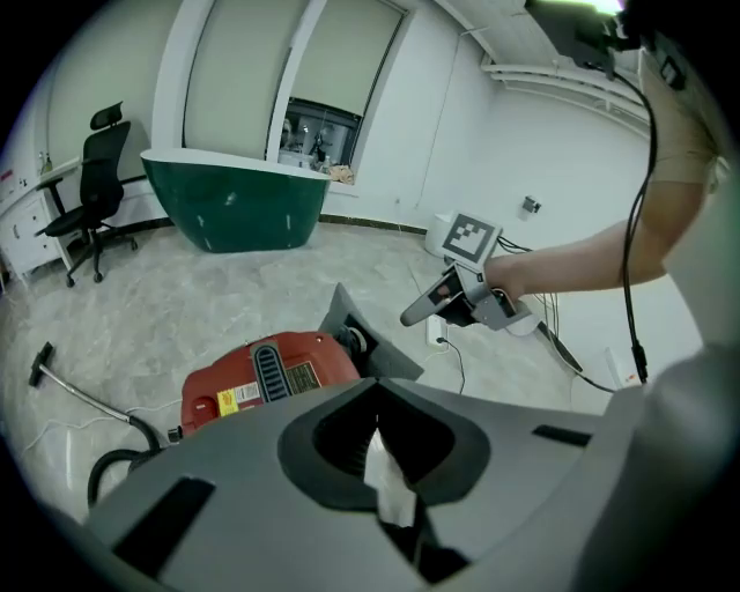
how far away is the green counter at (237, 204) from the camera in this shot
752 millimeters

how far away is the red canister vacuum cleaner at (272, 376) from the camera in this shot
171 millimeters

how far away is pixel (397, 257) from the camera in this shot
1616 millimeters

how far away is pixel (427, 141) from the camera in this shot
1539 millimeters

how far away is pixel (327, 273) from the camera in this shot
1111 millimeters

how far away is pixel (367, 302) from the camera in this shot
1021 millimeters

